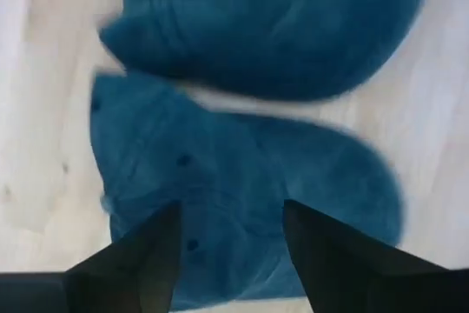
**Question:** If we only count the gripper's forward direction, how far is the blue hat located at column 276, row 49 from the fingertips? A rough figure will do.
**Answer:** 10 cm

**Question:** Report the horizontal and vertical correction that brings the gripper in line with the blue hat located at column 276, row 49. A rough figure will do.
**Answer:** 4 cm to the right and 6 cm up

